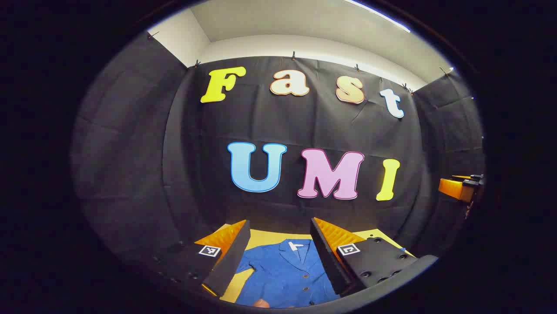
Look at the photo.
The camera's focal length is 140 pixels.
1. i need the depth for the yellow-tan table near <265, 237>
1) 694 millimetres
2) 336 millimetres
1
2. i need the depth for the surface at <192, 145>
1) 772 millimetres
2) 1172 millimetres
1
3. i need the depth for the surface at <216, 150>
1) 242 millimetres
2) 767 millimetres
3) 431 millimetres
2
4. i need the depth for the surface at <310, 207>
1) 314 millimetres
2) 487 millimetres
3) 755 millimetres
3
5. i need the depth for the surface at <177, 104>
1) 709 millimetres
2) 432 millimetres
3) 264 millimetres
1
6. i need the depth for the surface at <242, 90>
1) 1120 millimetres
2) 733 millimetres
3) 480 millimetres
2
